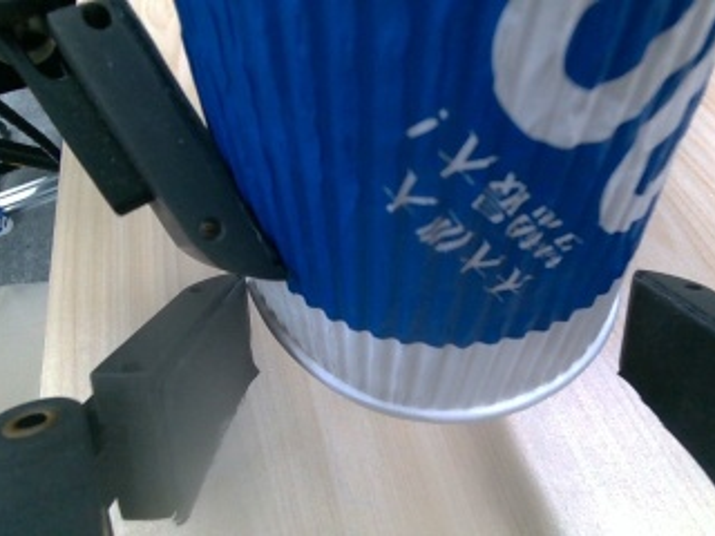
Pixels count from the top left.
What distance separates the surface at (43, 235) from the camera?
Maybe 127.9 centimeters.
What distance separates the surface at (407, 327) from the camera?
Maybe 6.8 centimeters.
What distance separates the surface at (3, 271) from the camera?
Maybe 123.9 centimeters.
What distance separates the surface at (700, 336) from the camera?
Maybe 7.3 centimeters.
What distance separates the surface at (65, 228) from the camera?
Maybe 25.7 centimeters.
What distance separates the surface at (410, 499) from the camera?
Maybe 15.3 centimeters.
